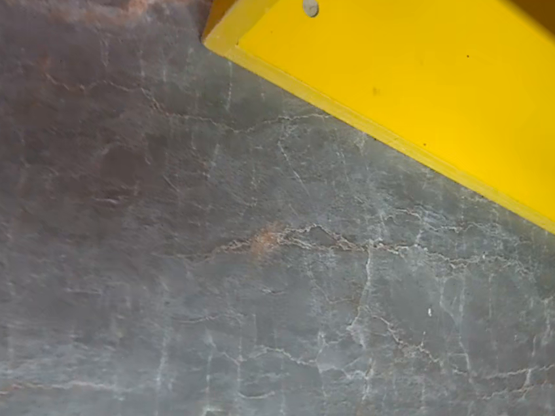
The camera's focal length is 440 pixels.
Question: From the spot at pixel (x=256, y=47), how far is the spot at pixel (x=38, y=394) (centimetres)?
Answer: About 15.9 cm, straight-line.

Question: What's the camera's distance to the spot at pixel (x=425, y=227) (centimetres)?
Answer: Looks like 26.0 cm.

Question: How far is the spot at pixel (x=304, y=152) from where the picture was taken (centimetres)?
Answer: I'd say 22.2 cm.

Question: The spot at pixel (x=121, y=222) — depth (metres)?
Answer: I'd say 0.173 m.

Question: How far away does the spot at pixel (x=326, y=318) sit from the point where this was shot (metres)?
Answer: It's about 0.221 m away.

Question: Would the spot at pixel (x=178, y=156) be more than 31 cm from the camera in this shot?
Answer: no

